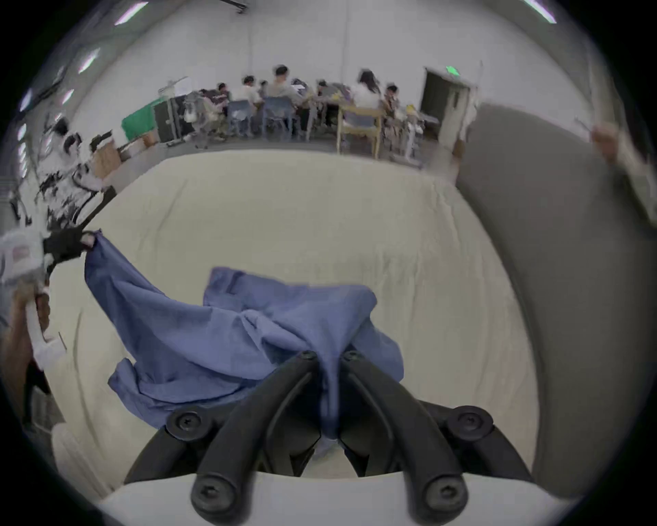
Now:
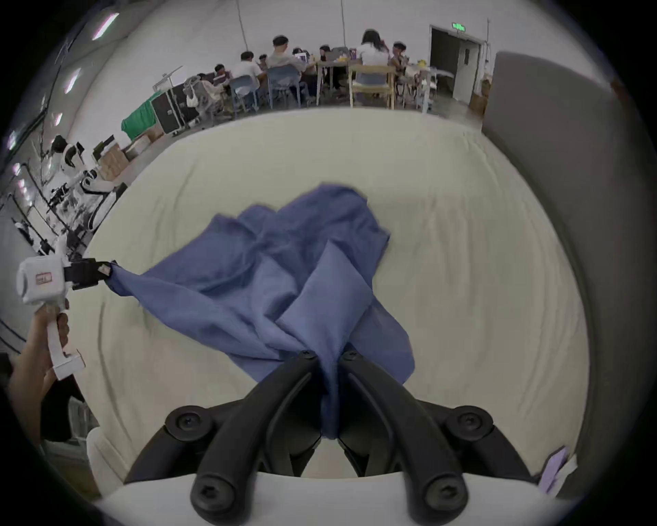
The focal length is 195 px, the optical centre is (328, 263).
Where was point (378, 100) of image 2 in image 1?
[365, 141]
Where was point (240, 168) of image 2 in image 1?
[220, 213]
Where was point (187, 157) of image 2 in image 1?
[175, 183]
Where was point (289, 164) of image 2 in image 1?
[263, 218]
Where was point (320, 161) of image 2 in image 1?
[290, 218]
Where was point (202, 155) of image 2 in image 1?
[189, 186]
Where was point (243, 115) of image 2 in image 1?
[235, 140]
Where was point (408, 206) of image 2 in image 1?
[359, 272]
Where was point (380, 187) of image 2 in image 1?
[338, 251]
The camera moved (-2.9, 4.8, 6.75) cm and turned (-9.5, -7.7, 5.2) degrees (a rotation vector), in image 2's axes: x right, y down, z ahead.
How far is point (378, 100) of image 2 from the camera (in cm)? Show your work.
Match in image 1: (365, 141)
Lens distortion: too large to triangulate
Depth ≈ 236.0 cm
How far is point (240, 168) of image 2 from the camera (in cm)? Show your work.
Match in image 1: (220, 213)
Lens distortion: too large to triangulate
Depth ≈ 46.8 cm
